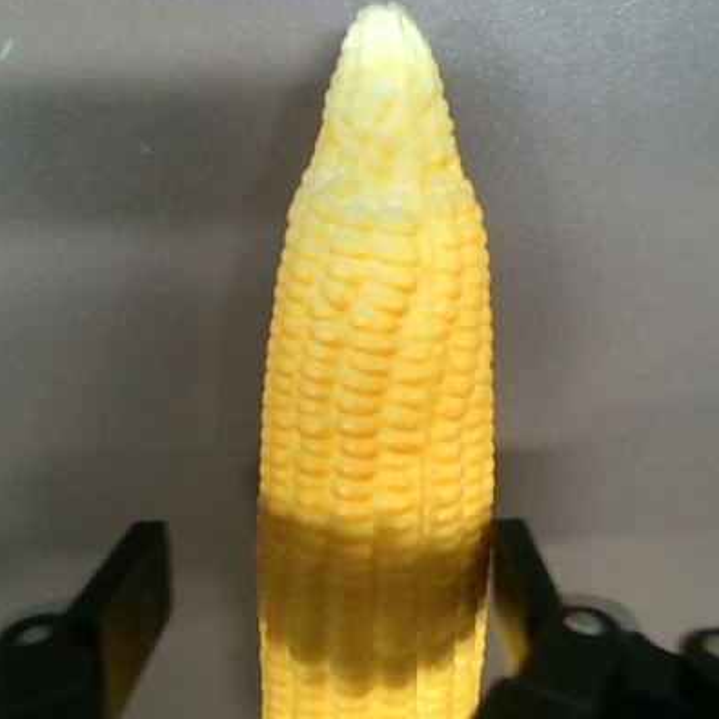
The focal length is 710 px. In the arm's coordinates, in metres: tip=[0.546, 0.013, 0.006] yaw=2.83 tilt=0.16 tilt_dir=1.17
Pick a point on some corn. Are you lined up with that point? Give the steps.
Corn: at (379, 399)
Spot straight below the gripper: (331, 541)
Error right in the picture: about 0.012 m
Error up in the picture: about 0.050 m
Picture right, in the arm's axes = (cos(yaw), sin(yaw)) = (cos(2.83), sin(2.83)) = (-0.952, 0.307)
Picture up, in the arm's axes = (-sin(yaw), cos(yaw)) = (-0.307, -0.952)
Move = error right * picture right + error up * picture up = 0.012 * (-0.952, 0.307) + 0.050 * (-0.307, -0.952) = (-0.027, -0.044) m
Goal = tip + move = (0.546, 0.013) + (-0.027, -0.044) = (0.519, -0.031) m
Length of the move = sqrt((-0.027)^2 + (-0.044)^2) = 0.052 m
Lined up (within 0.02 m)? 0.052 >= 0.02, so no
